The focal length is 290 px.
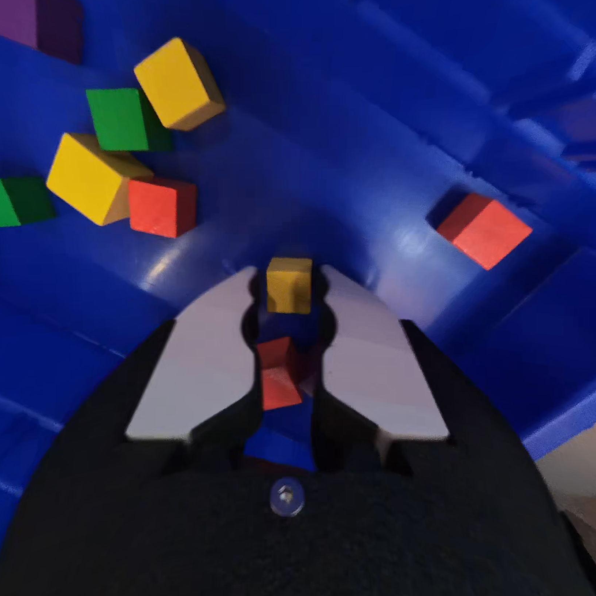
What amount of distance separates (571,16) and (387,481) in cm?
7.8

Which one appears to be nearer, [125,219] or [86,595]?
[86,595]

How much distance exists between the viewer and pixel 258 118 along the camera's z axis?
0.395 ft

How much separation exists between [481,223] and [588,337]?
0.194ft

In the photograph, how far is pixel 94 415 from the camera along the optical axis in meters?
0.065

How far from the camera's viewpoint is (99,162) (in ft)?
0.356

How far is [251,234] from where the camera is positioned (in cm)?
14.2

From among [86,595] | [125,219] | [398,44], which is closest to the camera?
[86,595]

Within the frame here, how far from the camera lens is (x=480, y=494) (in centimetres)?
5.5

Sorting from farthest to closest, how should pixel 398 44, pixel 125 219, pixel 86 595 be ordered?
pixel 125 219 → pixel 398 44 → pixel 86 595

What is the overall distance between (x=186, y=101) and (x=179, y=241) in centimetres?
6.5

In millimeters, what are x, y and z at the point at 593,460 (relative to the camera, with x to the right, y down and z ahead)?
(180, 99, 187)

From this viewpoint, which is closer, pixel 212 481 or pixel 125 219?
pixel 212 481

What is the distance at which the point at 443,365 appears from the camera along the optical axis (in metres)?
0.079

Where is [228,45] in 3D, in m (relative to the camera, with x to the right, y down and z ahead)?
(-0.027, -0.097, 0.110)

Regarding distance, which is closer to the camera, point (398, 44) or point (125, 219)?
point (398, 44)

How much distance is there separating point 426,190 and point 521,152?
0.145 ft

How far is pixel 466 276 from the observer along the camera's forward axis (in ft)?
0.467

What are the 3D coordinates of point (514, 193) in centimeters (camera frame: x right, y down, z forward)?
(8.4, -4.1, 11.6)

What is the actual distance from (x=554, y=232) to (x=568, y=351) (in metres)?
0.051

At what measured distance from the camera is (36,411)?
0.460ft

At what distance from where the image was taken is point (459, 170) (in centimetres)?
12.2
